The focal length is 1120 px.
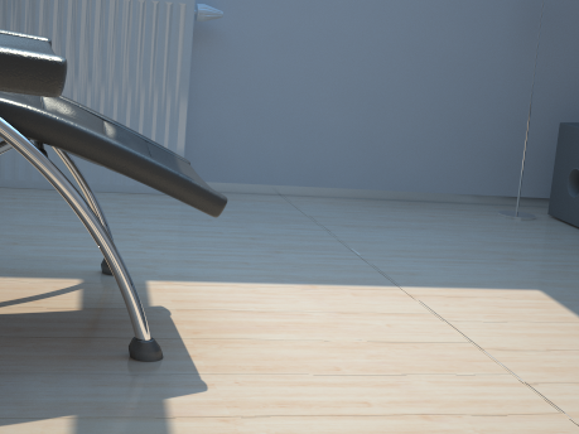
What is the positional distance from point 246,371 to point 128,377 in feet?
0.87

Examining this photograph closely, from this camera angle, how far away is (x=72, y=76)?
4.35 m

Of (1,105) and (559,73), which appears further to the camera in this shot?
(559,73)

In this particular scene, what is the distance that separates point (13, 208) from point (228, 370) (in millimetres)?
1807

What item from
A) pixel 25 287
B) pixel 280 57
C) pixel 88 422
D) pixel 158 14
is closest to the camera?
pixel 88 422

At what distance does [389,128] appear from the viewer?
483cm

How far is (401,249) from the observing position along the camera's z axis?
12.7 feet

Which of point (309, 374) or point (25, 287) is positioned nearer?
point (309, 374)

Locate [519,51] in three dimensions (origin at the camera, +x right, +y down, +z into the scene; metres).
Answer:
(1.01, -0.73, 4.91)

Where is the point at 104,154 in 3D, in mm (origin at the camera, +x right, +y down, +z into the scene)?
(-397, -134, 2405)

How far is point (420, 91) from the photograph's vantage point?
483 cm

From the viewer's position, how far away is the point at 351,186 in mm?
4846

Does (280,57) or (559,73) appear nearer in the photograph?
(280,57)

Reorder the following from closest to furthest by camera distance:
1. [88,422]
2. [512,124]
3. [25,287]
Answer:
[88,422]
[25,287]
[512,124]

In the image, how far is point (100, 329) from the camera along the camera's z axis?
2.64 meters

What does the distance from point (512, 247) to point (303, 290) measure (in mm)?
1186

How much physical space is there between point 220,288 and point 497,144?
2.22 meters

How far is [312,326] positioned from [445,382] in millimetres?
468

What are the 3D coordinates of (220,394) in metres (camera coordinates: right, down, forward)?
(-0.14, 0.36, 2.27)

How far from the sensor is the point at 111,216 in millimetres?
3997

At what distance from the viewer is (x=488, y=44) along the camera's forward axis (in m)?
4.87

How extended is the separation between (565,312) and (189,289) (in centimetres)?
107

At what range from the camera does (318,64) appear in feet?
15.4
